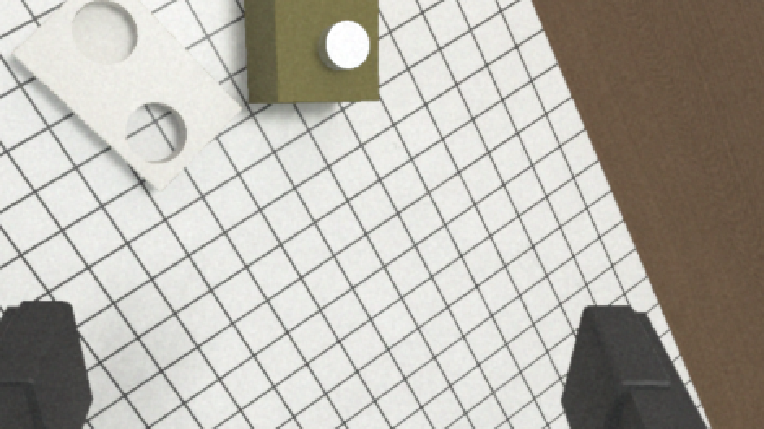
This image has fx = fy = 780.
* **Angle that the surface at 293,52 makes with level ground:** 0 degrees
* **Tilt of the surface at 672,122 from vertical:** 0 degrees
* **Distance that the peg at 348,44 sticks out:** 0.013 meters
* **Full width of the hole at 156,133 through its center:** 0.030 meters
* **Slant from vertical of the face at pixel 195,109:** 90 degrees
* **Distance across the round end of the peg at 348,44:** 0.021 meters
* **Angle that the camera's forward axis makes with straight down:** 24 degrees
